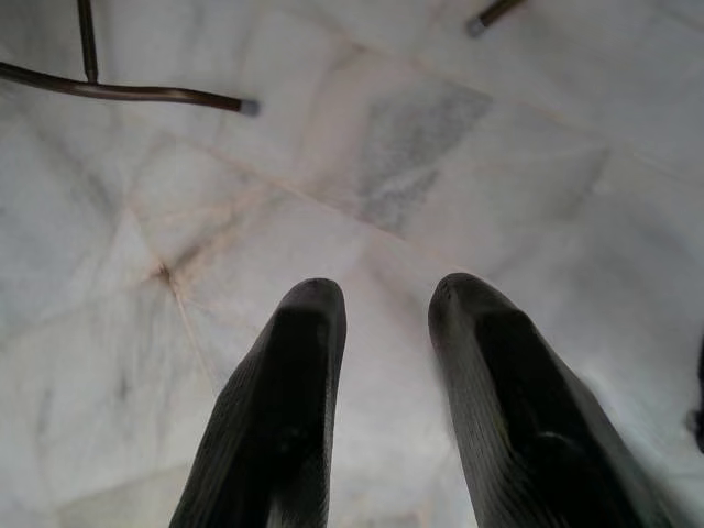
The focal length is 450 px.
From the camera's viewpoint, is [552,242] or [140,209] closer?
[552,242]

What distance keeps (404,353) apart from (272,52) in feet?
1.86

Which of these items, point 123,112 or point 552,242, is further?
point 123,112

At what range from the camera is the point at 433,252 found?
68.2cm

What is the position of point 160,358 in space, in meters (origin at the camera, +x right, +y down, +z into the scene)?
(-0.342, 0.167, 0.782)

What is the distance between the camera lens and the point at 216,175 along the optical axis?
0.78 m

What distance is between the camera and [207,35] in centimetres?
80.7

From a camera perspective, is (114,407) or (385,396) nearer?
(385,396)

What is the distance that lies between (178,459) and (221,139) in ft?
1.85

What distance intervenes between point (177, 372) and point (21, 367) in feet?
1.12

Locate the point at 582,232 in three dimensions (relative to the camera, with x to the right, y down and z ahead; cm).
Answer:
(32.5, -4.3, 63.9)

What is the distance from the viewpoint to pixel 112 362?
807 mm

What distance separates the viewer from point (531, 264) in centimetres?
64.9

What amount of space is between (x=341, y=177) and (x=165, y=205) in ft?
1.06

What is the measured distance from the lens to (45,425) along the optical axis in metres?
0.84

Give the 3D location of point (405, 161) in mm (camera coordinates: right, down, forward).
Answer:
(78, -159, 700)

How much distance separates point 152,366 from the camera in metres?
0.79

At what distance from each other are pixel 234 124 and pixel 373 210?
29.6cm

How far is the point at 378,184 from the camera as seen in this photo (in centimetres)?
70.6

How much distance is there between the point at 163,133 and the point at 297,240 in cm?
32.8

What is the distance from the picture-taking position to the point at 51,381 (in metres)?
0.84
